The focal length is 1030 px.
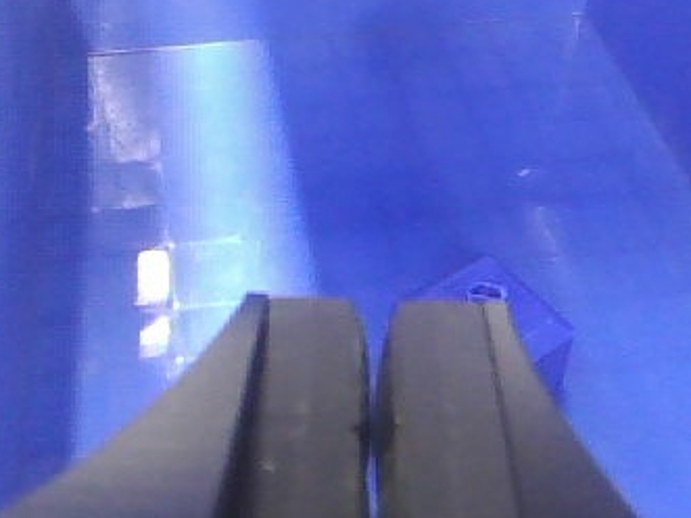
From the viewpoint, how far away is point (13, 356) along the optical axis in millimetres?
396

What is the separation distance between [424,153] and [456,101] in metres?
0.048

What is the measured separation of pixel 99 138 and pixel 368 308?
173mm

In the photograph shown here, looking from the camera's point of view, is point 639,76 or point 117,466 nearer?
point 117,466

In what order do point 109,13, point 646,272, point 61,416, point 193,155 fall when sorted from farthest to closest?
point 109,13
point 193,155
point 646,272
point 61,416

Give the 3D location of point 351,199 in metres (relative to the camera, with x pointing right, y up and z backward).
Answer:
(0.003, 0.028, -0.490)

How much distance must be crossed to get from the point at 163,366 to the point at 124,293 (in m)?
0.044

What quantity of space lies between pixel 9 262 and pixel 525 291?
0.657 ft

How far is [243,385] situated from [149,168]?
1.365 ft

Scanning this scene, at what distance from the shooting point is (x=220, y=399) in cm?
9.6

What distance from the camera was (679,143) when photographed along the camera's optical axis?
1.651 ft

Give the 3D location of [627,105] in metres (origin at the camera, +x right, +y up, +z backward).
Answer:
(0.149, 0.081, -0.540)

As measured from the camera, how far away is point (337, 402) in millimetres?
103

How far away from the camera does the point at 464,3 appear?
1.915ft

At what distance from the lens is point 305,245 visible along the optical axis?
1.535 ft

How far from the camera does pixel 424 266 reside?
46.0 cm

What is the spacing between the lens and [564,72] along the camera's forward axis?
1.847 feet

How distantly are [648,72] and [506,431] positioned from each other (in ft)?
1.544

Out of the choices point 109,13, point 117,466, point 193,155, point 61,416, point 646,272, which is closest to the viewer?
point 117,466

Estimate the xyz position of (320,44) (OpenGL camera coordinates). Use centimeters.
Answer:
(-1.4, 12.2, -57.9)

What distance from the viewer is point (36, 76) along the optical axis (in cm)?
49.0

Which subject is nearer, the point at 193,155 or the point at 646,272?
the point at 646,272

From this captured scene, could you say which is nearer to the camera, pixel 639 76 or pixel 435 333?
pixel 435 333
